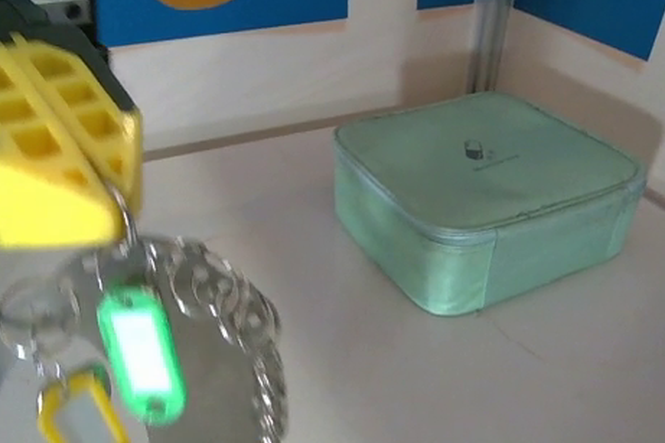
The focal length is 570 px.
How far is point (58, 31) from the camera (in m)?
0.180
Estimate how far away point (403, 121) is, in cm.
59.5
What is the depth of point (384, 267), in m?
0.539
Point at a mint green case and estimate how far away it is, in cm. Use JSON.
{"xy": [479, 199], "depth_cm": 48.7}
